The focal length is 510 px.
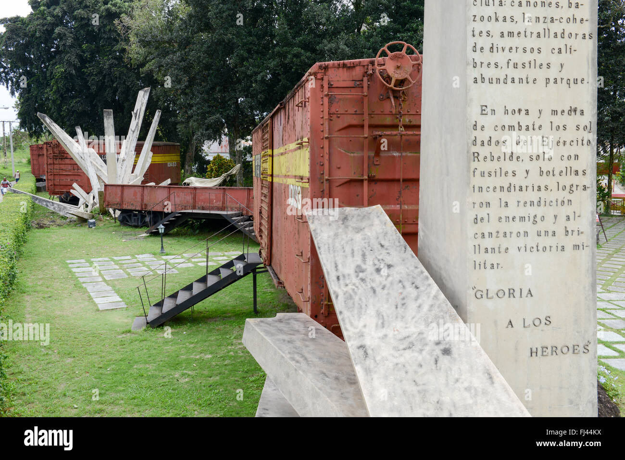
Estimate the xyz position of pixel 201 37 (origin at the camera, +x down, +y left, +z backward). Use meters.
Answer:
(-8.80, 5.08, -23.25)

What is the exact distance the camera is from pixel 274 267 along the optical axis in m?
9.30

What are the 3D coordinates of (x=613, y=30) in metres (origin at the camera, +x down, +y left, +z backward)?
(-8.14, -12.31, -20.80)

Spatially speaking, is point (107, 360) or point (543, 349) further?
point (107, 360)

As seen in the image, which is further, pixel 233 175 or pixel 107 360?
pixel 233 175

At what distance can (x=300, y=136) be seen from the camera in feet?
20.1

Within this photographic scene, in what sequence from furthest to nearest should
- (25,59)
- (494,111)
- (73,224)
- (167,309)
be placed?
(25,59)
(73,224)
(167,309)
(494,111)

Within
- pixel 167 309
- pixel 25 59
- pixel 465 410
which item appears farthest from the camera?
pixel 25 59

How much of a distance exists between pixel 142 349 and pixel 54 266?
24.4 feet

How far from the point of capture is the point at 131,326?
912cm

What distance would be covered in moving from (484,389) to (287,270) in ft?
15.3

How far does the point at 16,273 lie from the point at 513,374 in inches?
436

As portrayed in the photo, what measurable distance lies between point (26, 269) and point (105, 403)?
9005 millimetres

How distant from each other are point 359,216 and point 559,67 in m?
2.09

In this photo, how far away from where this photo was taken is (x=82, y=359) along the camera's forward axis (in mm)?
7582

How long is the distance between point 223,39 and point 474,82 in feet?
66.7

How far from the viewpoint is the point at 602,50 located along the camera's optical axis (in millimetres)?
20797

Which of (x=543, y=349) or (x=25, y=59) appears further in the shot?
(x=25, y=59)

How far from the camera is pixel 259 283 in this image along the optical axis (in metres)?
12.7

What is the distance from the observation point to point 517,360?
3998 mm

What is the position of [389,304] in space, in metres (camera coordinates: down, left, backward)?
(0.56, -0.58, -3.82)

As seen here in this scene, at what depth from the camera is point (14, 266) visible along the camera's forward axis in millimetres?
11617

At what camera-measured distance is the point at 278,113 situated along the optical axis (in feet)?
27.3
